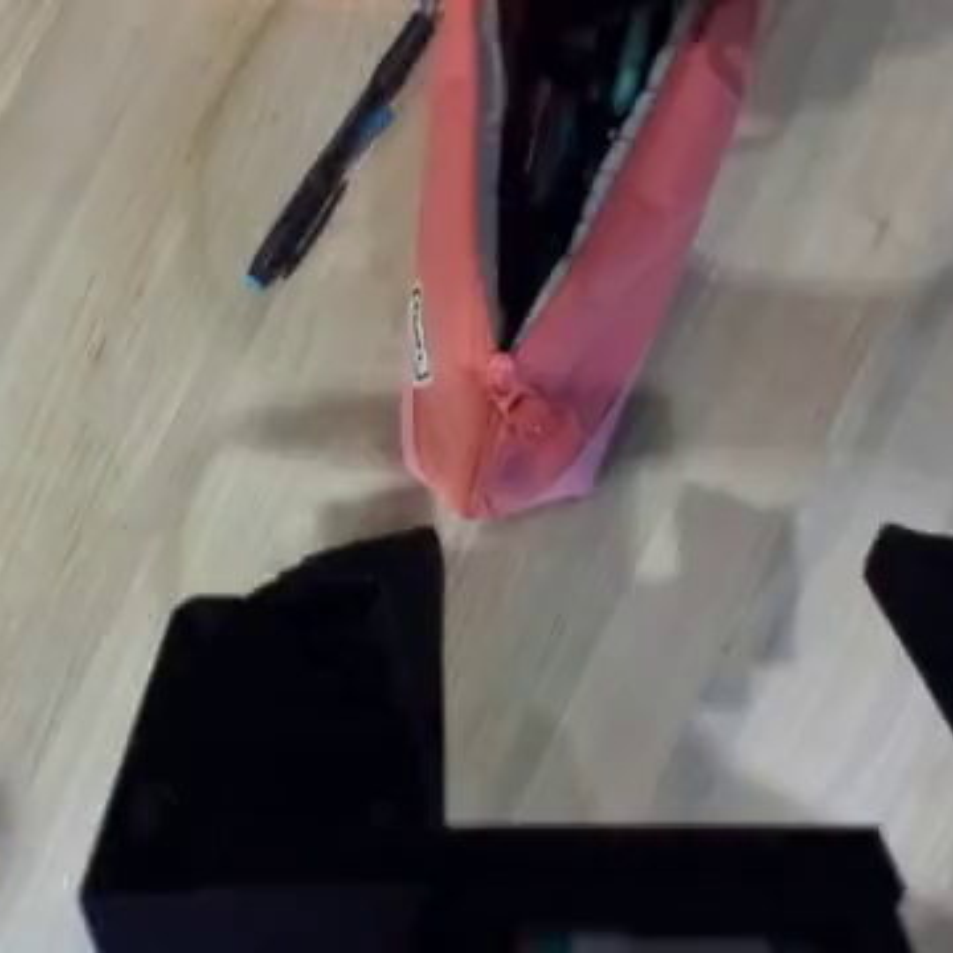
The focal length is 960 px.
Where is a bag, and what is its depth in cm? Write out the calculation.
Position in the image: (583, 88)
Opposite edges: (418, 240), (684, 264)
Span in pixels = √((684 − 418)² + (264 − 240)²) = 267 px
Actual span ≈ 9.2 cm
Depth = focal length × actual span ÷ span in pixels = 960 × 9.2 ÷ 267 = 33.1 cm
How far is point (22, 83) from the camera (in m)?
0.40
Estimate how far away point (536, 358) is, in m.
0.31
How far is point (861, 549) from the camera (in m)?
0.39
